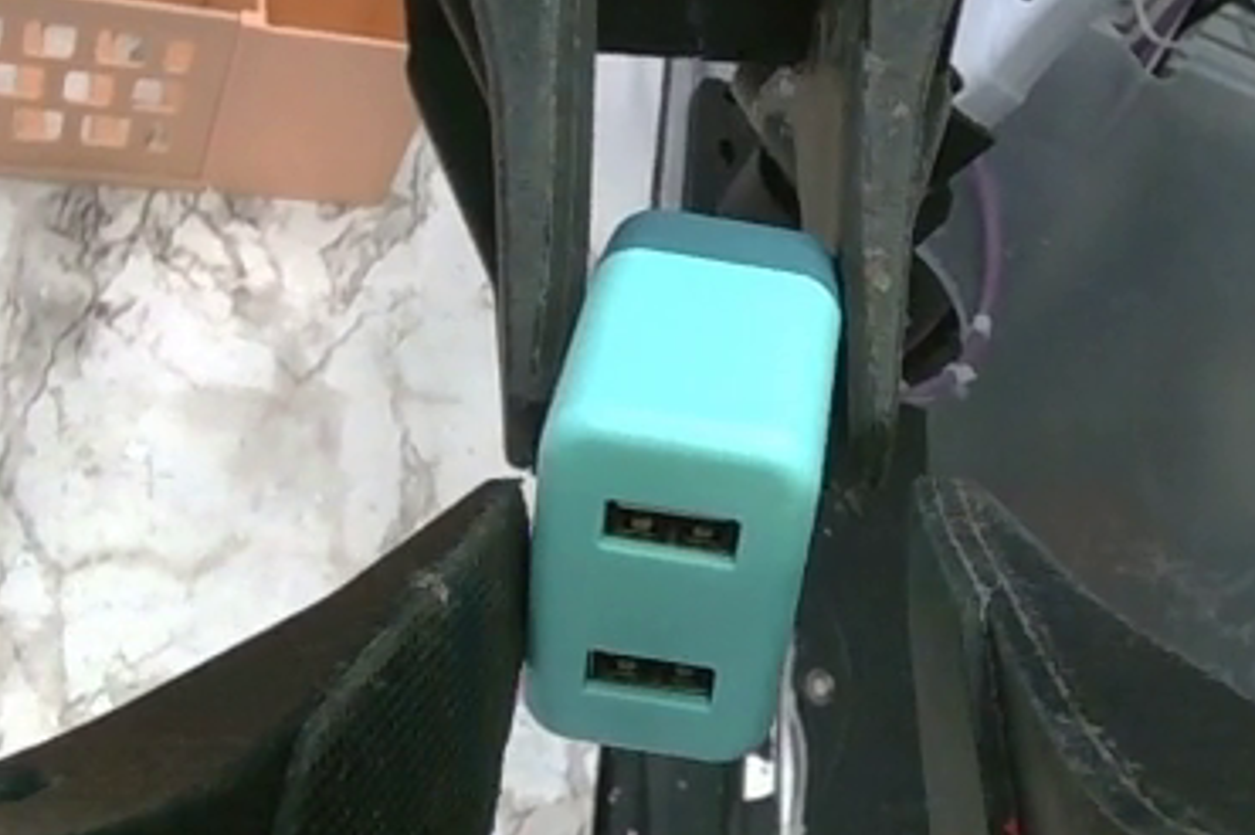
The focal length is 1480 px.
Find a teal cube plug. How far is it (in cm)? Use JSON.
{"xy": [683, 446], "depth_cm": 13.0}
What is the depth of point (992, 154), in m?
0.75
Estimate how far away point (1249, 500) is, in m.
0.70
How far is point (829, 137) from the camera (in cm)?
17.6
